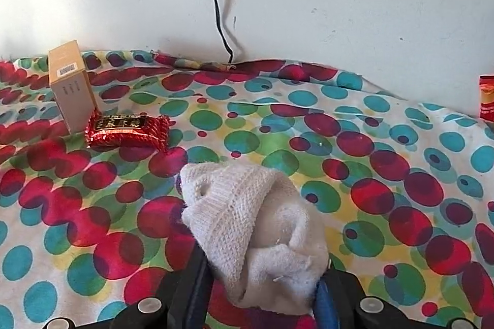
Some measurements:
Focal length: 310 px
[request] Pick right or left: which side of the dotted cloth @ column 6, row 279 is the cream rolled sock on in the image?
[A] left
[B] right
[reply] [B]
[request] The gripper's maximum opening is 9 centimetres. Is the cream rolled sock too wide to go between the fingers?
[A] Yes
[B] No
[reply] [B]
